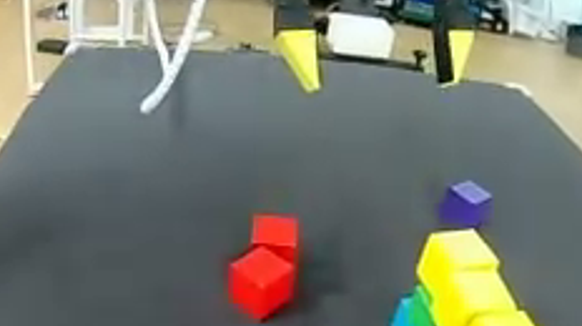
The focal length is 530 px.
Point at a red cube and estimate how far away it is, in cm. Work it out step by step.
Location: (259, 279)
Opposite edges: (238, 258), (284, 304)
Size in the image = √((284 - 238)² + (304 - 258)²) = 65 px
Real size ≈ 4.2 cm
Distance = focal length · real size / size in the image = 530 · 4.2 / 65 = 34.2 cm
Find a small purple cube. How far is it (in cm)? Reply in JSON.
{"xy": [465, 206], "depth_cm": 44.8}
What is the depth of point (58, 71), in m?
0.57
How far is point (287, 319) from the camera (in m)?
0.34
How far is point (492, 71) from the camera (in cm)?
327.6
